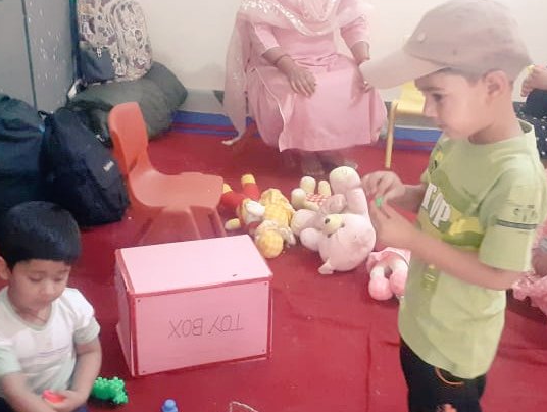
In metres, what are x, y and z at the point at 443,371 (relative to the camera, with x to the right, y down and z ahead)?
(0.30, 0.30, 1.43)

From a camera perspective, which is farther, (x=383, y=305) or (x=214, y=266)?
(x=383, y=305)

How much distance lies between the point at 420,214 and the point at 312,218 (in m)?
1.31

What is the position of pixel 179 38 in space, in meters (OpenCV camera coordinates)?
(-0.48, -0.85, 4.05)

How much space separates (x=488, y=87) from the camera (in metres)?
1.24

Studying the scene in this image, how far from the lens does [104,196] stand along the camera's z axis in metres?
2.79

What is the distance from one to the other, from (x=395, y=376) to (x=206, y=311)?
533mm

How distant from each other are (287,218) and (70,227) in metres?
1.33

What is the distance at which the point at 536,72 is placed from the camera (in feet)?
8.71

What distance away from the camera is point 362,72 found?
56.0 inches

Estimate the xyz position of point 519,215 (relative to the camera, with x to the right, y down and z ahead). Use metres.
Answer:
(0.38, 0.02, 1.25)

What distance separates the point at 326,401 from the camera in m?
2.01

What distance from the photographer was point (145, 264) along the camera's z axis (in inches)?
81.5

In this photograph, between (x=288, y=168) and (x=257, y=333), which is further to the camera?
(x=288, y=168)

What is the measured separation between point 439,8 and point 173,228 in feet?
5.00

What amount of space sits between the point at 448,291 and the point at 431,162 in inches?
9.7

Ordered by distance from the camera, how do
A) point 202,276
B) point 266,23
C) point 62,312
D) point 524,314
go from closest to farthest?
point 62,312 → point 202,276 → point 524,314 → point 266,23

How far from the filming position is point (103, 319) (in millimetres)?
2307

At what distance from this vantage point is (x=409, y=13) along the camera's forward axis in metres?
3.82

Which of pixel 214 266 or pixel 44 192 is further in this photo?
pixel 44 192

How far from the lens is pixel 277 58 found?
10.6 ft

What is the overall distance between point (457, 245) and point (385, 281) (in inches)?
42.4

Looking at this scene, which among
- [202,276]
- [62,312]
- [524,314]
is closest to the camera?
[62,312]
